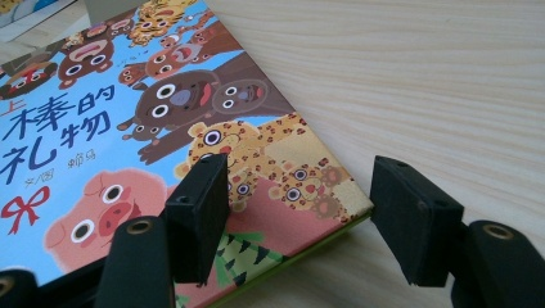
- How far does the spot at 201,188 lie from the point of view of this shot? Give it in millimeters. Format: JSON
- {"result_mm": 68}
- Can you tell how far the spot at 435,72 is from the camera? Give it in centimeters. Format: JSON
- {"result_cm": 16.1}
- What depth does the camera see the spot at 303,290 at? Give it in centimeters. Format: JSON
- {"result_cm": 11.3}
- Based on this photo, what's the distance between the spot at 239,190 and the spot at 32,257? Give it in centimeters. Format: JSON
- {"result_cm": 9.0}
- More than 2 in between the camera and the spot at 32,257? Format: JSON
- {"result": true}
